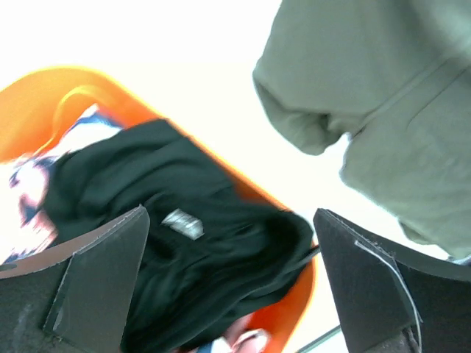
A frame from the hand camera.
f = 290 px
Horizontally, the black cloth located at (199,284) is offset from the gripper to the left.
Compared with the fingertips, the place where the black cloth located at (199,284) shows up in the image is lower.
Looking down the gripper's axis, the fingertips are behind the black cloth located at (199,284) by 2.5 cm.
